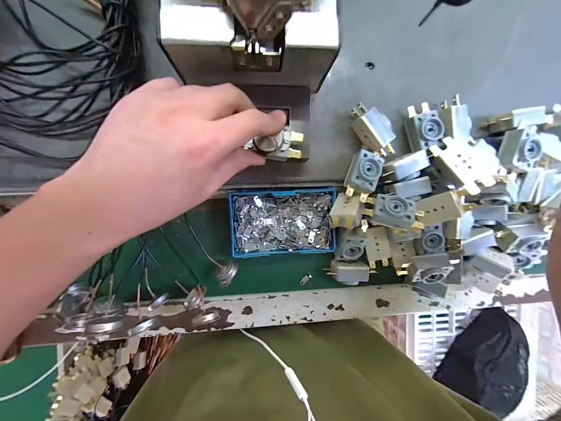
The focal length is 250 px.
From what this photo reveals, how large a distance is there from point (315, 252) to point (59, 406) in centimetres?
69.3

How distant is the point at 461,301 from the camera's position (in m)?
0.317

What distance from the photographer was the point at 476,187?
224 mm

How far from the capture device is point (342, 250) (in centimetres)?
27.3

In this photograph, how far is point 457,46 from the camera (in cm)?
27.2

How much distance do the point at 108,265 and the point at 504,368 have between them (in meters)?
0.704

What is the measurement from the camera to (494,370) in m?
0.486

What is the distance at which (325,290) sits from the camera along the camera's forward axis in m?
0.298

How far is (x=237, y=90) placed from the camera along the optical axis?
17.7 centimetres

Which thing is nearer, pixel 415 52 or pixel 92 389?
pixel 415 52

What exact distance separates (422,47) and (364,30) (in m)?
0.067

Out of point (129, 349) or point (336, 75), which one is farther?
point (129, 349)

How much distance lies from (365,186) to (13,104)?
0.338 meters

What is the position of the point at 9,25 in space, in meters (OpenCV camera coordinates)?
(-0.253, -0.172, 0.228)

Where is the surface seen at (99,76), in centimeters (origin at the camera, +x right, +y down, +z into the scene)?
(-16.0, -11.8, 21.5)

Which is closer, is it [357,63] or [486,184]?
[486,184]

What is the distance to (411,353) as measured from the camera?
53.6 cm

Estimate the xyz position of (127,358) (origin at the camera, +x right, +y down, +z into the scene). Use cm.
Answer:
(-37.5, 36.3, 60.1)

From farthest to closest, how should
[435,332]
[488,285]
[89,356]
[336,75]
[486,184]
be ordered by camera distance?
1. [89,356]
2. [435,332]
3. [488,285]
4. [336,75]
5. [486,184]

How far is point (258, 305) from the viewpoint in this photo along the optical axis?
29.0 centimetres

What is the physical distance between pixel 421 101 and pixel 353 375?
0.292m

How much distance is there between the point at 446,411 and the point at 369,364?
68 millimetres

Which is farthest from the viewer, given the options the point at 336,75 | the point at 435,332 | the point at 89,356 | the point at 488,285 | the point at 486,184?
the point at 89,356
